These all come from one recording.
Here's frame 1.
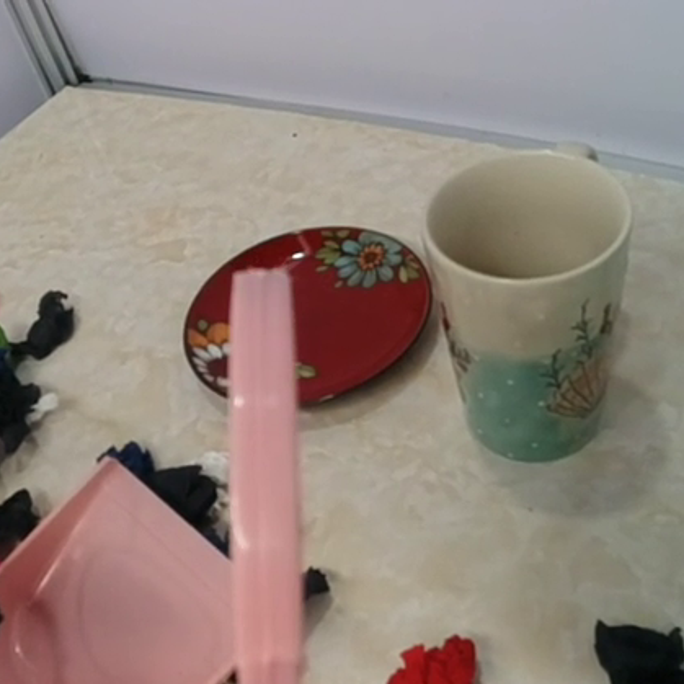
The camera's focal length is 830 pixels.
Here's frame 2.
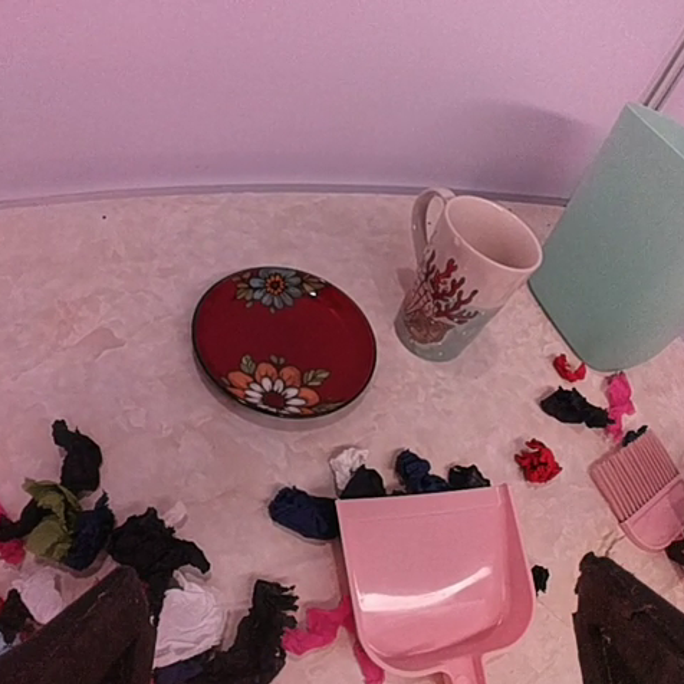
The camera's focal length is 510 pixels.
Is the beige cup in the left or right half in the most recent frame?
Right
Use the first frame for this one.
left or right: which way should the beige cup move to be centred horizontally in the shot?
Left
